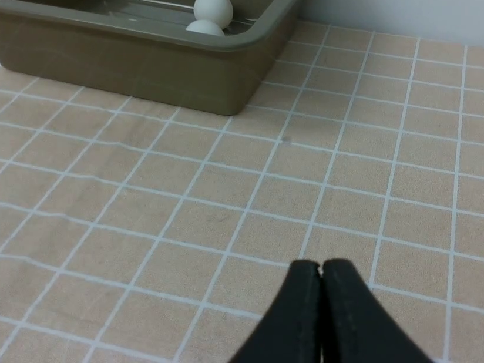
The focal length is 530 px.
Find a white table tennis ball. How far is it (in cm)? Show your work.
Pixel: (212, 6)
Endpoints: (195, 1), (232, 14)
Apparent span = sqrt((232 - 195)^2 + (14 - 1)^2) = 39 px
Physical span ≈ 4.0 cm
Depth = focal length * physical span / apparent span = 530 * 4.0 / 39 = 54.4 cm
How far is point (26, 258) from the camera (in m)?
0.34
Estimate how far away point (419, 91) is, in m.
0.50
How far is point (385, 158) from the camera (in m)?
0.42
